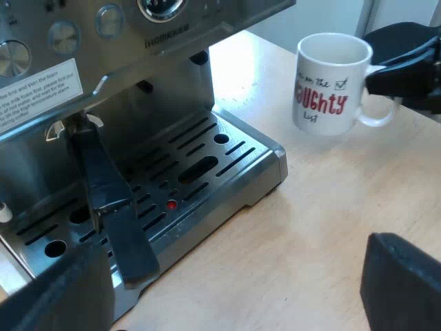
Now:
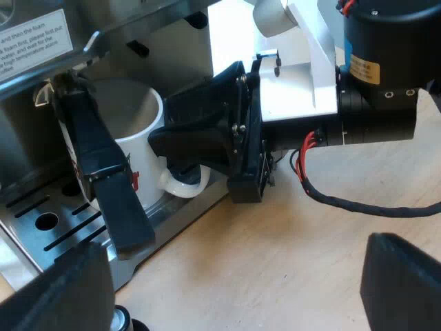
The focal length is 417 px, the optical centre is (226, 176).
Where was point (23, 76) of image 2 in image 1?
[37, 119]
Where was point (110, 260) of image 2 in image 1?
[116, 286]
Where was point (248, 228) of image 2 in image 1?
[249, 252]
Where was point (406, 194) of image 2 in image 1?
[403, 217]
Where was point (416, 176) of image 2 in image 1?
[413, 199]
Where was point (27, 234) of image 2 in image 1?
[37, 261]
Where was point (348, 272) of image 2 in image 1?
[347, 295]
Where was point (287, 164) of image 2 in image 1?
[286, 186]
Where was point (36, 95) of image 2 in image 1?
[46, 131]
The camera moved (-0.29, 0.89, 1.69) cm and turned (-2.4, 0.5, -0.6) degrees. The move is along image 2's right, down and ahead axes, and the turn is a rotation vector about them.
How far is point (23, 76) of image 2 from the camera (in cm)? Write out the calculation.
Match in image 1: (37, 119)
Lens distortion: small
Corrected for the turn = (37, 119) rotated by (2.4, -0.5, 0.6) degrees = (32, 99)
Disparity in y = 99 − 76 = 23 px
Pixels from centre = 99 − 176 = -77 px
Depth = (focal length × move down − pixels from centre × move ahead) ÷ disparity = (417 × 0.89 − (-77) × 1.69) ÷ 23 = (371.13 − (-130.13)) ÷ 23 = 501.26 ÷ 23 = 21.8 cm
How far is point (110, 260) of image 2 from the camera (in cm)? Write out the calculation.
Match in image 1: (116, 286)
Lens distortion: small
Corrected for the turn = (116, 286) rotated by (2.4, -0.5, 0.6) degrees = (112, 267)
Disparity in y = 267 − 260 = 7 px, too small to triangulate
Depth ≈ 35.1 cm
